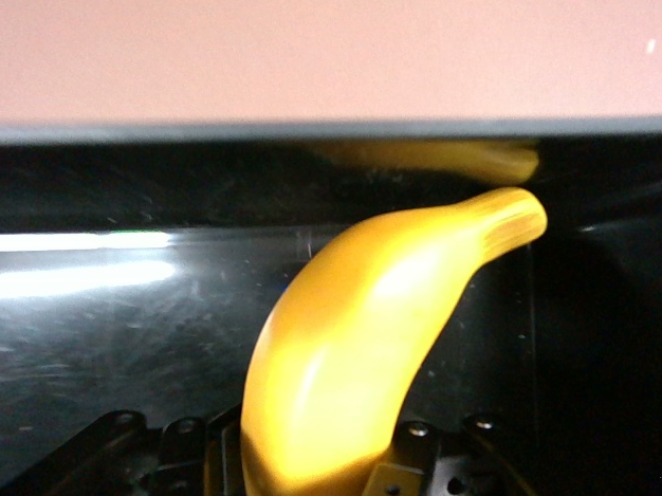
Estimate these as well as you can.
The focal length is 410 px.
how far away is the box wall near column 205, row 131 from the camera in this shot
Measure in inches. 2.7 in.
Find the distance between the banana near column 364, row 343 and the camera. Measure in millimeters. That's 95 mm.
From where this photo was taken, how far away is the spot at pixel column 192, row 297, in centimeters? About 16.9 cm.
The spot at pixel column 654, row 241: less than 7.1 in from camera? Yep.
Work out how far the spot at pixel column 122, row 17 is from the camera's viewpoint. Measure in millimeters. Around 171 mm.
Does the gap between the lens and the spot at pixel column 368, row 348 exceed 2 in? Yep.
